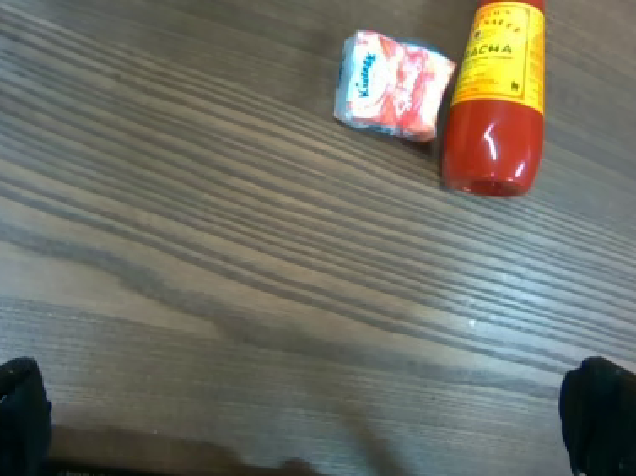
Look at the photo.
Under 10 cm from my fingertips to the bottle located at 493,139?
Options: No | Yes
No
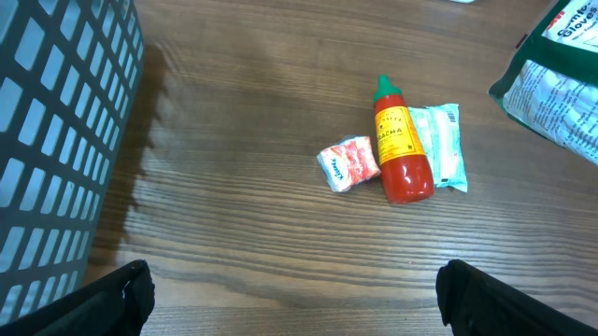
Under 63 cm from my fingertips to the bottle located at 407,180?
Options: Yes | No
Yes
